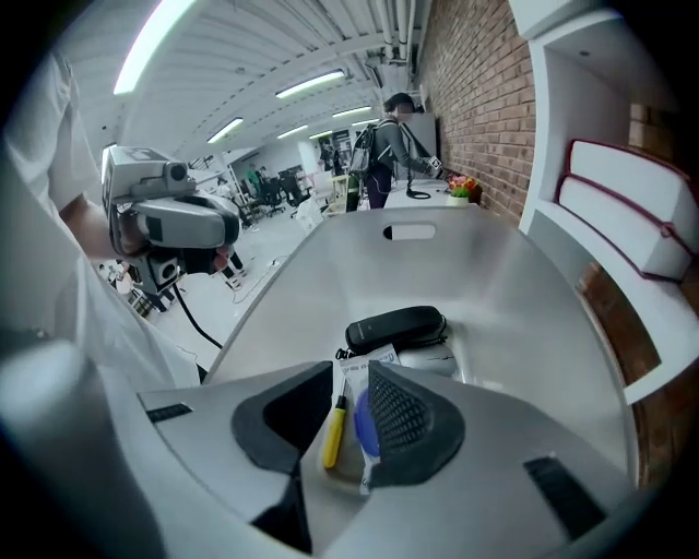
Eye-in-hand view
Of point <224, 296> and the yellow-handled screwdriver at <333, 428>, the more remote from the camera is point <224, 296>.
